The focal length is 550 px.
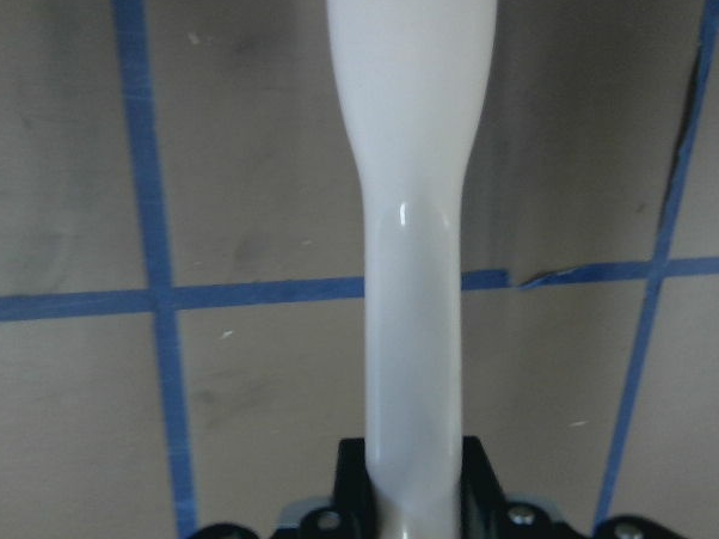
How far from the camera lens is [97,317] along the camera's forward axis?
0.22 metres

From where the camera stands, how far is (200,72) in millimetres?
197

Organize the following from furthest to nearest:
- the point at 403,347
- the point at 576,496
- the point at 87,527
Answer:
1. the point at 576,496
2. the point at 87,527
3. the point at 403,347

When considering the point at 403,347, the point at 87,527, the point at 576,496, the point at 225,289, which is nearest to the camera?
the point at 403,347

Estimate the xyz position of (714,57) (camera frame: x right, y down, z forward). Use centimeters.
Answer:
(15.8, -9.4, 24.1)

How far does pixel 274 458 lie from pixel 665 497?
25.6 centimetres

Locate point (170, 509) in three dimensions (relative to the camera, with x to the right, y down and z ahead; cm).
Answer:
(-8.7, 11.1, 25.7)

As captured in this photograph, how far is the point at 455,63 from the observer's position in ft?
0.41

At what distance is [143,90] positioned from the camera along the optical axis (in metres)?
0.19

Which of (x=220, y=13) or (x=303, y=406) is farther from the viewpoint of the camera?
(x=303, y=406)

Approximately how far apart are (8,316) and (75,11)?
0.11 metres

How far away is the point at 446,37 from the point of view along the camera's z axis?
4.78 inches

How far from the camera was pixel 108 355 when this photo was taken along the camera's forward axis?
0.736 feet

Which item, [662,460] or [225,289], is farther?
[662,460]

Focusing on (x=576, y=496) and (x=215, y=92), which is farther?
(x=576, y=496)

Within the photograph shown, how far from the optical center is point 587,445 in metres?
0.31

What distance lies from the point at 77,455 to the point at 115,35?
0.17m

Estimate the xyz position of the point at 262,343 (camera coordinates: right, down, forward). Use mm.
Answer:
(-42, 32, 239)

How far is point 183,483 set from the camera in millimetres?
254

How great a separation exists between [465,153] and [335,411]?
16.4 centimetres

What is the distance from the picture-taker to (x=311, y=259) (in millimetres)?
231

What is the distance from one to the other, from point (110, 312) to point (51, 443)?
6.4cm

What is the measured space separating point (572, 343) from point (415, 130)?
19.9 cm
